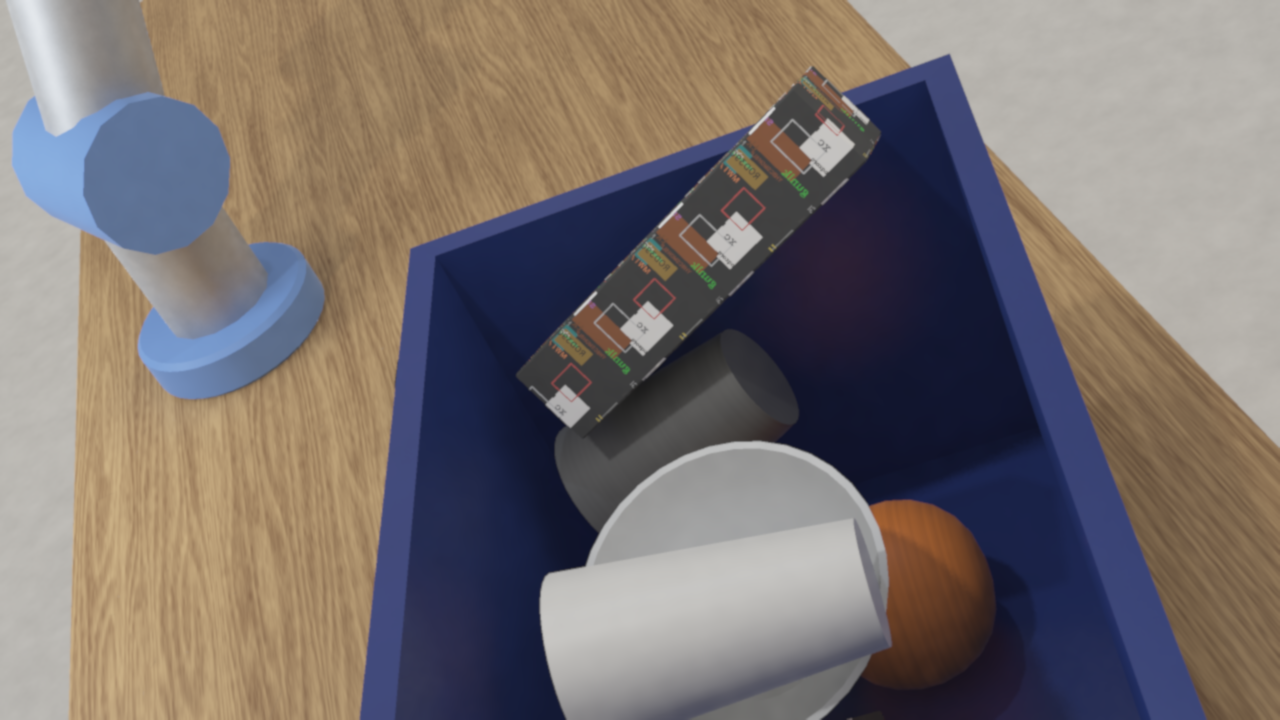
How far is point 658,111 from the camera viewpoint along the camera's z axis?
1.224 m

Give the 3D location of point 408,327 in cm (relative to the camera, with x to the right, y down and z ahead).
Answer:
(-10.1, -1.4, 72.8)

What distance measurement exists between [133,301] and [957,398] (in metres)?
0.742

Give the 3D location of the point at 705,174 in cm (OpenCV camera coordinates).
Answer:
(2.9, -8.2, 74.2)

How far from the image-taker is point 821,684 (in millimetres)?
638

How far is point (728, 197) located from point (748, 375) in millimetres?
98

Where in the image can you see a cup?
[676, 421]

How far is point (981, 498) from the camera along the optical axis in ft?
2.710

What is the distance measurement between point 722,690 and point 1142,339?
38.6 cm

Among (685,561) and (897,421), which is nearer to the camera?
(685,561)

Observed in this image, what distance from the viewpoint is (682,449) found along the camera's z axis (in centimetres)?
74.1

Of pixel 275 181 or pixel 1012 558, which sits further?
pixel 275 181

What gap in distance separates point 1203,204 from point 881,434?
1459mm

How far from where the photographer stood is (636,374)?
71.7 centimetres

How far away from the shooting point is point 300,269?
118.4 centimetres

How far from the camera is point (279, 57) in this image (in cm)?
155.9

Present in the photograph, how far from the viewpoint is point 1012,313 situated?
58.8 centimetres

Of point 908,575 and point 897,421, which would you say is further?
point 897,421
